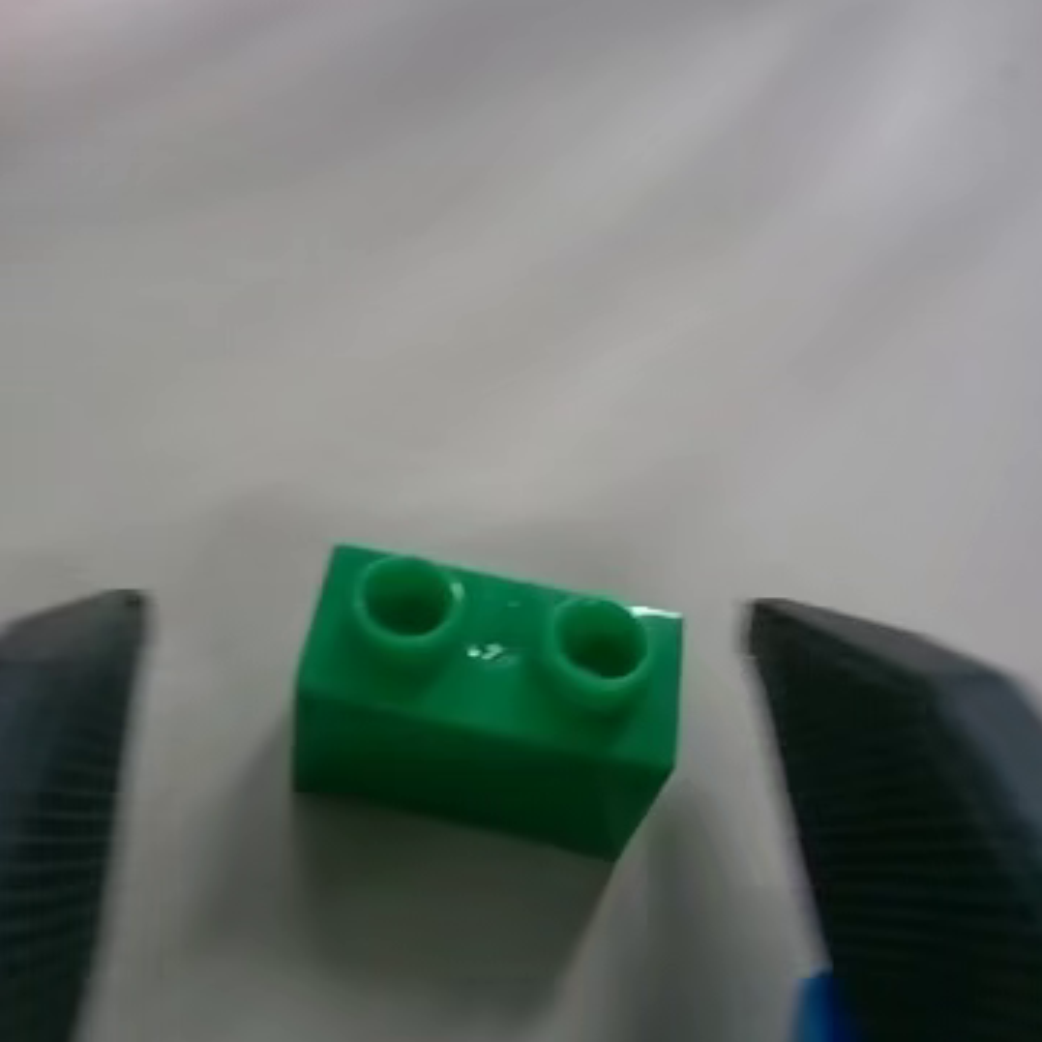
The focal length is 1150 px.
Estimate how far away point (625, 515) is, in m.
0.130
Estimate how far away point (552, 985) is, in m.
0.103
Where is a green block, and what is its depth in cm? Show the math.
Pixel: (468, 698)
Endpoints: (303, 662), (675, 743)
Size in the image = sqrt((675 - 303)**2 + (743 - 662)**2) = 381 px
Real size ~ 3.1 cm
Distance from the camera = focal length * real size / size in the image = 1150 * 3.1 / 381 = 9.4 cm
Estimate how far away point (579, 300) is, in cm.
15.3
